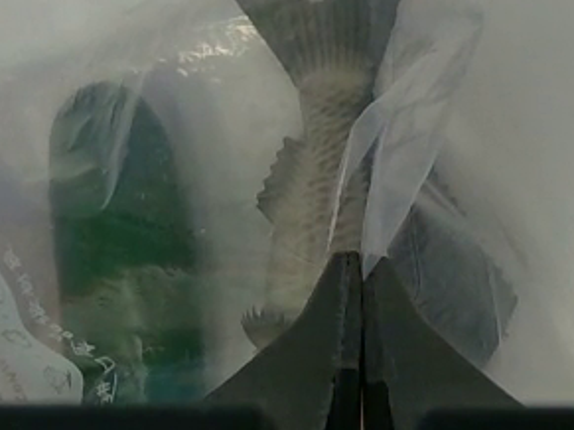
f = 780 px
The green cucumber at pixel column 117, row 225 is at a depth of 26.0 centimeters.
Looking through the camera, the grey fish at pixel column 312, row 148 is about 23.6 centimeters away.
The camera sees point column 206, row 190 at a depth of 25.6 centimeters.
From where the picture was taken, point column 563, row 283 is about 23.5 centimeters away.
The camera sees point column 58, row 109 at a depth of 27.6 centimeters.
